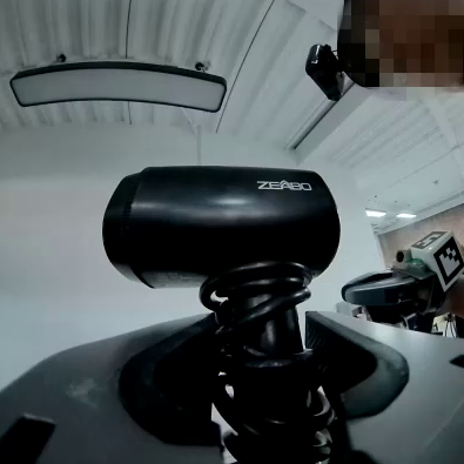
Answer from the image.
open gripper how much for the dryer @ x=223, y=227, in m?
0.062 m
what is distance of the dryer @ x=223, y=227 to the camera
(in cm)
9.3 cm
